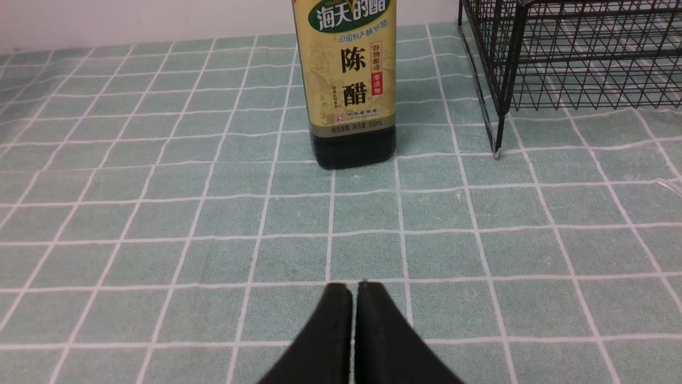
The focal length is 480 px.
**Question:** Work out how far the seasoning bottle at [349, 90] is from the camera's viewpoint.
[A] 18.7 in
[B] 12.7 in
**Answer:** [B] 12.7 in

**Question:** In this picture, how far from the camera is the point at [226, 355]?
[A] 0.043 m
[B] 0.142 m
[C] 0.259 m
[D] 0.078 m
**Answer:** [C] 0.259 m

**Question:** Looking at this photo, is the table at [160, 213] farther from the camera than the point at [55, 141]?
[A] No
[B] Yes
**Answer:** [A] No

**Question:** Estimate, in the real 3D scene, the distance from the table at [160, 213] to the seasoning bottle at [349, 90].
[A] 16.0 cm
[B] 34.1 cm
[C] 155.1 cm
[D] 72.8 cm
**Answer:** [A] 16.0 cm

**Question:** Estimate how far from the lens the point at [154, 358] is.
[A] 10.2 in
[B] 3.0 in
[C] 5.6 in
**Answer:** [A] 10.2 in

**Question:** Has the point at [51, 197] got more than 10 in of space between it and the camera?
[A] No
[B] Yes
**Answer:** [B] Yes

